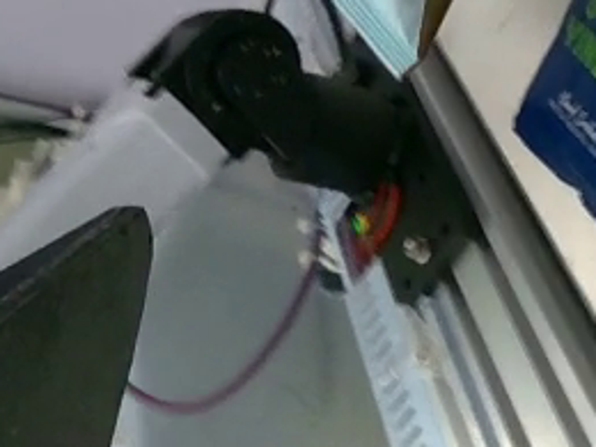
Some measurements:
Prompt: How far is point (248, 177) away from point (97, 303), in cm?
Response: 59.9 cm

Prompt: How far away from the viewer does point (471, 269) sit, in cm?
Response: 44.5 cm

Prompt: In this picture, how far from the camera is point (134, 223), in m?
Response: 0.148 m

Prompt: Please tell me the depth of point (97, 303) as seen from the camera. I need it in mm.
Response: 131 mm

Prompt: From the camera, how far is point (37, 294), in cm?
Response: 11.1 cm

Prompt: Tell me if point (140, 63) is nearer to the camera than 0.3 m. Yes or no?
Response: no

